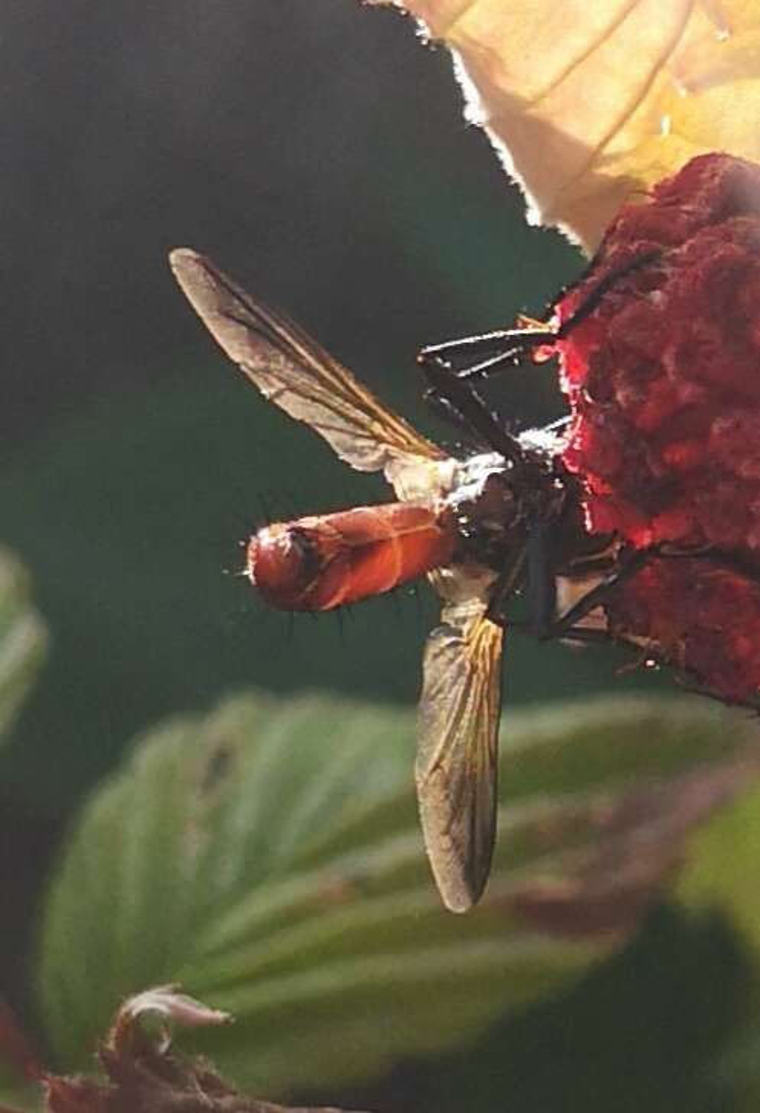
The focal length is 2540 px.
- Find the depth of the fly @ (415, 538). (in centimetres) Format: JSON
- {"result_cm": 7.6}
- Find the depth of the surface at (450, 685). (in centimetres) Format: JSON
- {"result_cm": 7.4}
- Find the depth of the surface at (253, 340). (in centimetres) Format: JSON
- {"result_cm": 7.9}
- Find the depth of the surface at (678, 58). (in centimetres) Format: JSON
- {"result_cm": 6.5}
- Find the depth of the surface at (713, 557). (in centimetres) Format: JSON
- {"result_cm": 6.1}
